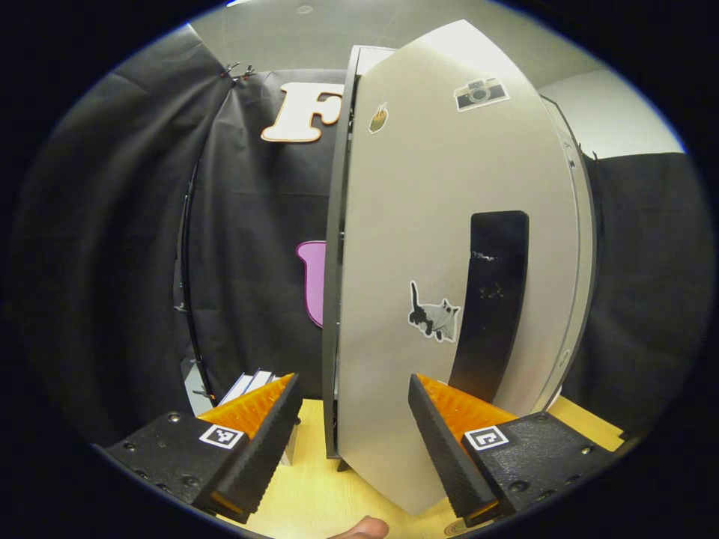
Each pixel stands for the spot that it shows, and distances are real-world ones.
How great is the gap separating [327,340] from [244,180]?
54.3 centimetres

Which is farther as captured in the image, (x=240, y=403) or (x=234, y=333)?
(x=234, y=333)

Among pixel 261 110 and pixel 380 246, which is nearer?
pixel 380 246

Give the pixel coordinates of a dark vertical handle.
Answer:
[493,300]

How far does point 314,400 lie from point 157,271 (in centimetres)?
63.3

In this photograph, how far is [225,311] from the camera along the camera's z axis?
0.570 metres

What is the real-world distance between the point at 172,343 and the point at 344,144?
0.638 metres

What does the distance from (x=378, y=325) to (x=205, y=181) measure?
603mm

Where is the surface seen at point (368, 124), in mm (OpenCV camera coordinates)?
(11, -201, 242)

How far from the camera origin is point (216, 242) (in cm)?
54.5

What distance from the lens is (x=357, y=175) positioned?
0.261 metres

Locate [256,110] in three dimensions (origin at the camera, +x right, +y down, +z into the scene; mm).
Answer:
(-318, -561, 534)

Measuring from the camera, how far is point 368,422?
24.3cm

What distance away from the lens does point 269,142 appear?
0.554 m

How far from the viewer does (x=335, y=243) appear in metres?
0.280

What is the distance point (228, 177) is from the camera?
0.541m

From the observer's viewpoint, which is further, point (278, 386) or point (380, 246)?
point (380, 246)

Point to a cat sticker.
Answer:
(434,315)

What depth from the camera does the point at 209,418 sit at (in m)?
0.072
